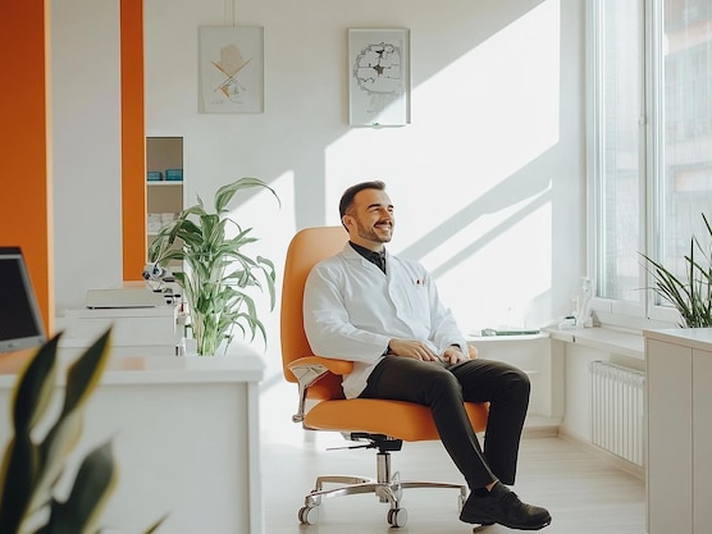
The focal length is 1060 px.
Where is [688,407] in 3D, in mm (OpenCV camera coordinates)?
(999, 424, 3185)

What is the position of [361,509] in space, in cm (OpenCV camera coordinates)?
(2, 96, 421)

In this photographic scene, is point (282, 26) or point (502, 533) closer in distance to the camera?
point (502, 533)

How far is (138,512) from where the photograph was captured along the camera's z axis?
2017 millimetres

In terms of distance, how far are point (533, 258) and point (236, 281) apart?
162 cm

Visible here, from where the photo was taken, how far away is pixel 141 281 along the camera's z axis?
485 cm

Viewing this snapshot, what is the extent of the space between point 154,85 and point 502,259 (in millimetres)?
2057

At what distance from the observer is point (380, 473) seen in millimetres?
4023

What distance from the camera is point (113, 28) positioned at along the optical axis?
3.99 meters

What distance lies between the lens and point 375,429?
11.9 ft

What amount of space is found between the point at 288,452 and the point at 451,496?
116 centimetres

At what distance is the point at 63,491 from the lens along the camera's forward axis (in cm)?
199

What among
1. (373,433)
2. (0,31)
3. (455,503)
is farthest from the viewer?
(455,503)

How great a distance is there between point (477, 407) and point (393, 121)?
2300 mm

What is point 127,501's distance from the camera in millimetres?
2017

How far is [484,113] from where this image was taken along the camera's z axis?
5733 mm

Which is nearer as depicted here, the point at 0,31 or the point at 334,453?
the point at 0,31

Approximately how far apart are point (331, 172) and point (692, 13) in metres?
1.97

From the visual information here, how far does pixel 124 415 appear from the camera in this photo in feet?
6.63

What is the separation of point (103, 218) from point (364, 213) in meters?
1.00

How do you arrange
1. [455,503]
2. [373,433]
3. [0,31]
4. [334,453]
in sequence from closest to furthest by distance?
[0,31] → [373,433] → [455,503] → [334,453]

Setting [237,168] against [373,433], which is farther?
[237,168]

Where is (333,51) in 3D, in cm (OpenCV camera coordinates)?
(-12, -113, 559)
